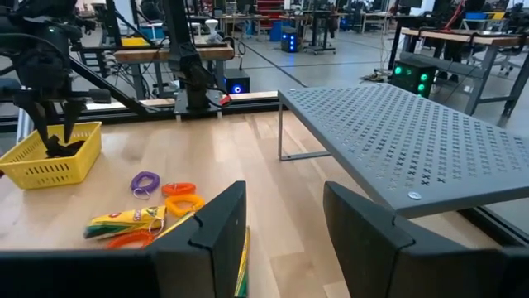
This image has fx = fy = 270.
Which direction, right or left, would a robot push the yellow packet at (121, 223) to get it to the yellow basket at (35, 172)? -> left
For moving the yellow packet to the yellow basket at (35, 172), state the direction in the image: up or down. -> up
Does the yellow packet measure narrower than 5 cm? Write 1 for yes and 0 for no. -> 1
